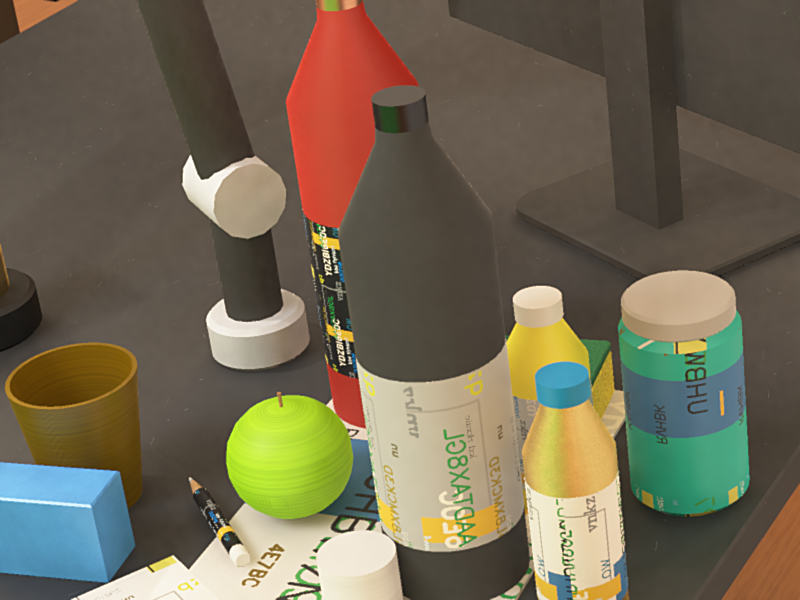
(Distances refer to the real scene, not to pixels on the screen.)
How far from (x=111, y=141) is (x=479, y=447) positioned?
34.52 inches

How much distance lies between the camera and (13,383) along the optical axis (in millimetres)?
1357

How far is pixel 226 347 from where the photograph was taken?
4.981ft

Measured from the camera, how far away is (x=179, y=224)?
1774 mm

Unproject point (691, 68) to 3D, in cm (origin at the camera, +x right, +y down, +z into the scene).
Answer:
(22.2, -17.6, 156.6)

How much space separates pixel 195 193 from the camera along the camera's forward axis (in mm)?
1485

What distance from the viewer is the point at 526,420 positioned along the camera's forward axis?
4.185 feet

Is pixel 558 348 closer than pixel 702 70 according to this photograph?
Yes

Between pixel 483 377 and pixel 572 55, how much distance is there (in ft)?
1.941

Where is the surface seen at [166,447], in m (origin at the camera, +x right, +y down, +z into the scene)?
(-0.164, 0.103, 1.440)

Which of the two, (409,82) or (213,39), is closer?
(409,82)

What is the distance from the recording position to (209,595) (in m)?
1.268

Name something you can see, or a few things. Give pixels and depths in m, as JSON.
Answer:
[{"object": "cup", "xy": [87, 424], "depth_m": 1.322}]

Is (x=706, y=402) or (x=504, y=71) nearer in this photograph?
(x=706, y=402)

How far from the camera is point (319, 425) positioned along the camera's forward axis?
1.304 metres

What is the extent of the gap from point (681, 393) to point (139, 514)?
1.232 ft

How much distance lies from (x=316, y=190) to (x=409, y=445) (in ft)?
0.780

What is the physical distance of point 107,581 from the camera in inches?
51.06
